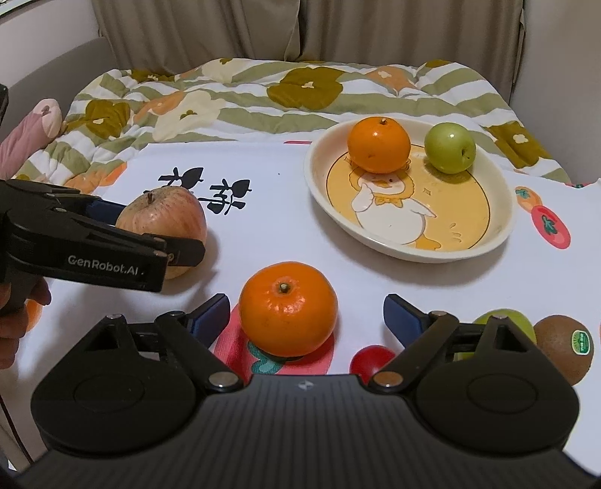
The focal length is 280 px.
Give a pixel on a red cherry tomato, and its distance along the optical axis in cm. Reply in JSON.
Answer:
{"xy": [370, 359], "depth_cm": 13.8}

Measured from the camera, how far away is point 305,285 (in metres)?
0.150

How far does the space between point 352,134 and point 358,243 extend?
4.11 inches

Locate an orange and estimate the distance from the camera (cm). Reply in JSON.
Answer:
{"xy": [289, 308], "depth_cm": 14.3}

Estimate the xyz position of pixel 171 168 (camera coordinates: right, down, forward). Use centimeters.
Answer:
(-16.0, -7.6, 30.8)

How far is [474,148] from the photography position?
0.234 m

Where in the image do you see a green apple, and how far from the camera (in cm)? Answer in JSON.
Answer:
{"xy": [449, 147], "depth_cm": 23.4}

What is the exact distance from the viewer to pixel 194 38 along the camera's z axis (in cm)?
106.3

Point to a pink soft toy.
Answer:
(29, 132)

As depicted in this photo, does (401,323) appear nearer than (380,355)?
Yes

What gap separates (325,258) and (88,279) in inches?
6.35

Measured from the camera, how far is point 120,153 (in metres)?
0.716

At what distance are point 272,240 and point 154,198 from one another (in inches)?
3.89

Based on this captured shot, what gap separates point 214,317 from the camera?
112mm

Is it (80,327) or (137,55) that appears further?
(137,55)

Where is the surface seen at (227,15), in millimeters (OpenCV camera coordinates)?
(-352, -990, 965)

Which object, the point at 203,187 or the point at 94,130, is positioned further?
the point at 94,130

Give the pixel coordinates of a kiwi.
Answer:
(563, 347)

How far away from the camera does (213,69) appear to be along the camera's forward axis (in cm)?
106.9

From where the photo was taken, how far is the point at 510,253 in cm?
20.1

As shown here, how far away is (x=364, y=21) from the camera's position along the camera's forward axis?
37.35 inches

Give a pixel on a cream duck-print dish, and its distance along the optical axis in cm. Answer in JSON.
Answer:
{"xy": [499, 233], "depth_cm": 17.7}

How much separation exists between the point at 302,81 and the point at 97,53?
118.6 cm
